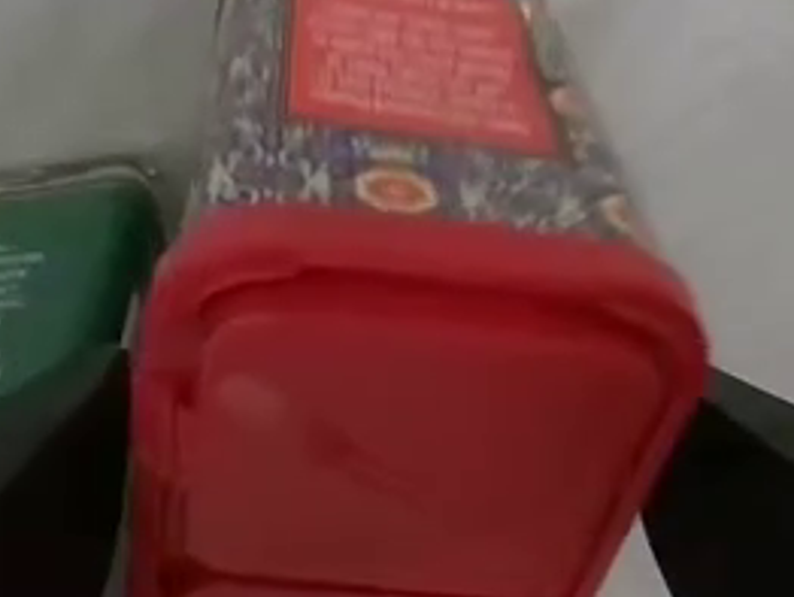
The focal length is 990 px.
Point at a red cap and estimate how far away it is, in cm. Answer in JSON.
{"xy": [422, 377], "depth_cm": 8.0}
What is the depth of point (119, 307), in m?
0.134
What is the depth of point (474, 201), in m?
0.084
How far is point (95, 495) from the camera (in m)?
0.091
